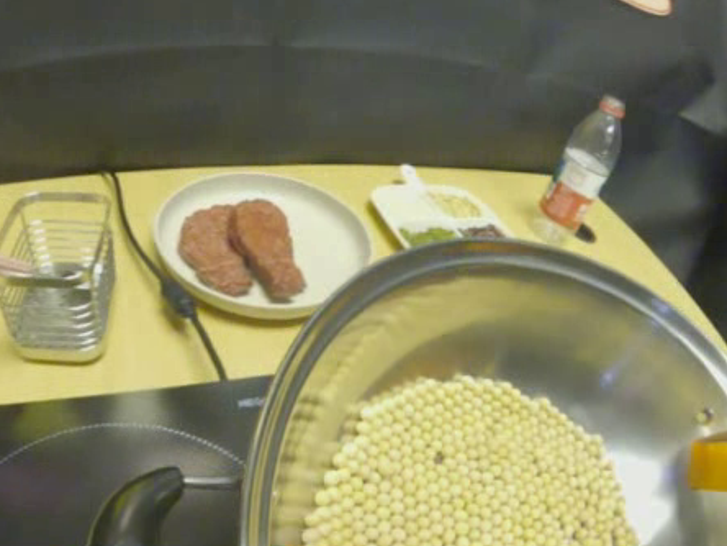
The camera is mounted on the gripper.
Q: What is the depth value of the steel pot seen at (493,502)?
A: 0.222m
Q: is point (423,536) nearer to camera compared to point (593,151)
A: Yes
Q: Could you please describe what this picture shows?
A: A shiny metal pan holding many small, round, pale yellow pieces is in front of a yellow table with a plate of brown meat-like items, a wire basket, a divided white dish and a plastic bottle, with a black cooktop at the lower left.
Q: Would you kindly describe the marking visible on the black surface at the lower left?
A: It has a thin, light curved line made of small dots or dashes.
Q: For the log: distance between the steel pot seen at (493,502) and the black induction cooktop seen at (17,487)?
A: 0.255m
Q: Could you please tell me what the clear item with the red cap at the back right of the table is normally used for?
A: Holding drinks
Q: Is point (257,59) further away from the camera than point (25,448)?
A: Yes
